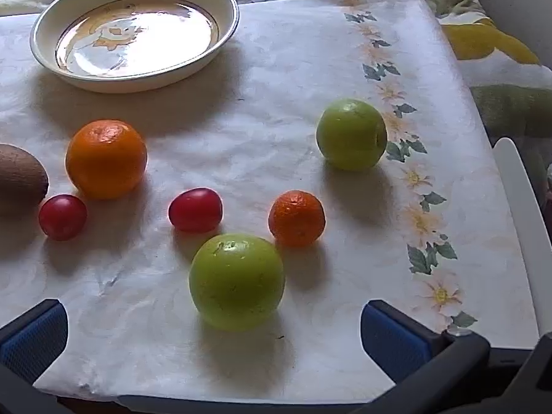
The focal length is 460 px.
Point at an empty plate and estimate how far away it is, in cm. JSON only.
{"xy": [134, 31], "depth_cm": 42.8}
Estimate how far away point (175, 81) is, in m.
0.370
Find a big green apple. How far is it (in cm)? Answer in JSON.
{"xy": [237, 280], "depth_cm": 23.2}
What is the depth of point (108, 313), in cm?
26.4
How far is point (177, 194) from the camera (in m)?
0.316
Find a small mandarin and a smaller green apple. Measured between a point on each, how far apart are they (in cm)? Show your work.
Small mandarin: pixel (296, 219), depth ≈ 27.3 cm
Smaller green apple: pixel (351, 134), depth ≈ 29.8 cm
Difference in the image plane ≈ 7.0 cm
Depth difference = 29.8 - 27.3 = 2.5 cm
Total distance = sqrt(difference in the image plane^2 + depth difference^2) = sqrt(7.0^2 + 2.5^2) = 7.4 cm
